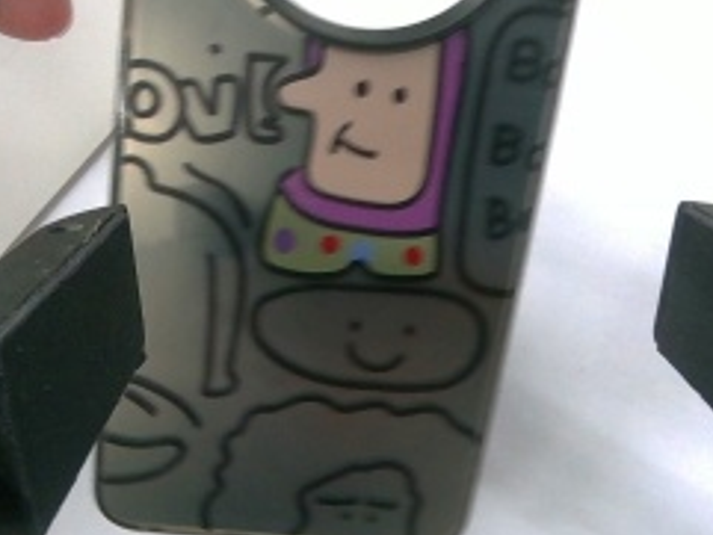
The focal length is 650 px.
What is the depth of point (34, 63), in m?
0.308
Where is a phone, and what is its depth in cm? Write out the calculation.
Position in the image: (347, 36)
Edge pixels: (116, 197), (532, 226)
Size in pixels = sqrt((532 - 116)^2 + (226 - 197)^2) = 417 px
Actual size: about 7.7 cm
Distance = focal length * actual size / size in pixels = 650 * 7.7 / 417 = 12.0 cm
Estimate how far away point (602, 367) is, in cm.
17.3
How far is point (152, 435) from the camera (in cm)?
12.8
